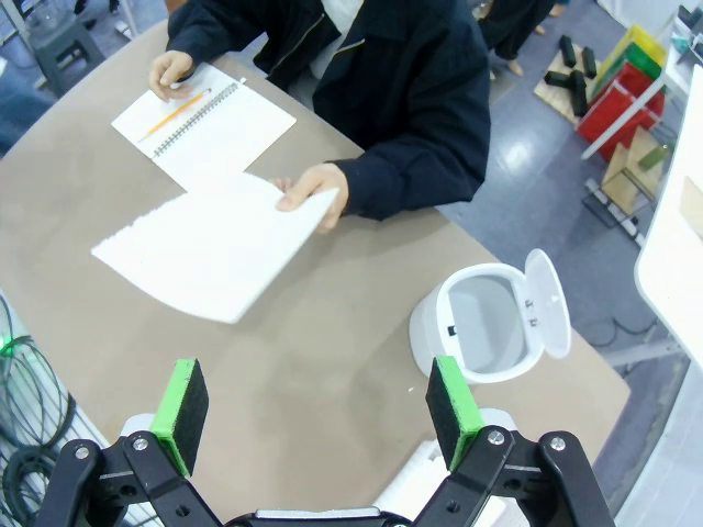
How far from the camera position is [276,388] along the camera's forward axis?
0.510m

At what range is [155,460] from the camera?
8.0cm

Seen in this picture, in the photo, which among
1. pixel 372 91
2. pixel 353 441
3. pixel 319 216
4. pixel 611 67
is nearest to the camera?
pixel 319 216

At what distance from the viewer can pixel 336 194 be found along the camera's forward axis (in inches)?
18.40

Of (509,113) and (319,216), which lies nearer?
(319,216)

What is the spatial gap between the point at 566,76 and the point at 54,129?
92.08 inches

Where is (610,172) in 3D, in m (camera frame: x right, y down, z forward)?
(1.200, -0.467, 1.551)

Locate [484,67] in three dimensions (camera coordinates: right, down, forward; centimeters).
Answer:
(19.4, -30.1, 51.0)

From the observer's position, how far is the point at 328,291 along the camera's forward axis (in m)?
0.553

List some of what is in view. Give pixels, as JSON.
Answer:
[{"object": "paper", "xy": [210, 247]}]

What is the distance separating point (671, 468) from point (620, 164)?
139.3cm

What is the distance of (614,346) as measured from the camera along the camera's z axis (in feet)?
5.046

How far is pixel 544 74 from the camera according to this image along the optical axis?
1.938 m

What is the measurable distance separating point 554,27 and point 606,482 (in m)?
2.719

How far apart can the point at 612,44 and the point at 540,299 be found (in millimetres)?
3060

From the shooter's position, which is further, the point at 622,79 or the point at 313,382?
the point at 622,79

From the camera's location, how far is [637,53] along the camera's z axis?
150.2 centimetres

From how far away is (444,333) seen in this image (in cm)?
41.9
